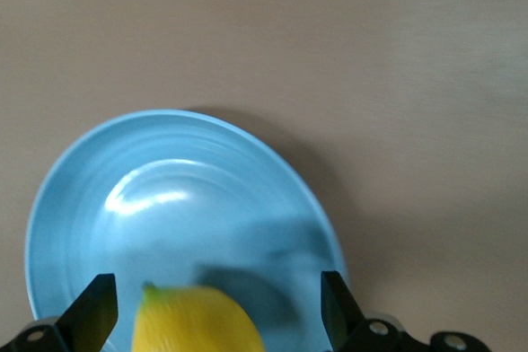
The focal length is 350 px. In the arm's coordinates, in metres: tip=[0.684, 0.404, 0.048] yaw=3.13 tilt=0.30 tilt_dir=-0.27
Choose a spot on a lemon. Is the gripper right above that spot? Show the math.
Lemon: at (188, 324)
Going straight down, the gripper lands at: (243, 249)
Offset right in the picture ≈ -0.011 m
Offset up in the picture ≈ -0.018 m
Picture right, in the arm's axes = (cos(yaw), sin(yaw)) = (cos(3.13), sin(3.13)) = (-1.000, 0.012)
Picture up, in the arm's axes = (-sin(yaw), cos(yaw)) = (-0.012, -1.000)
Move = offset right × picture right + offset up × picture up = -0.011 × (-1.000, 0.012) + (-0.018) × (-0.012, -1.000) = (0.011, 0.018) m
Goal = tip + move = (0.684, 0.404) + (0.011, 0.018) = (0.695, 0.422) m
Length of the move = √(0.011² + 0.018²) = 0.021 m
Lined up (within 0.02 m)? 0.021 ≥ 0.02, so no
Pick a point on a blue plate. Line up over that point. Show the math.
Blue plate: at (165, 198)
Going straight down, the gripper lands at: (243, 249)
Offset right in the picture ≈ -0.050 m
Offset up in the picture ≈ 0.028 m
Picture right, in the arm's axes = (cos(yaw), sin(yaw)) = (cos(3.13), sin(3.13)) = (-1.000, 0.012)
Picture up, in the arm's axes = (-sin(yaw), cos(yaw)) = (-0.012, -1.000)
Move = offset right × picture right + offset up × picture up = -0.050 × (-1.000, 0.012) + 0.028 × (-0.012, -1.000) = (0.050, -0.029) m
Goal = tip + move = (0.684, 0.404) + (0.050, -0.029) = (0.734, 0.375) m
Length of the move = √(0.050² + (-0.029)²) = 0.058 m
Lined up before the move (within 0.02 m)? 0.058 ≥ 0.02, so no
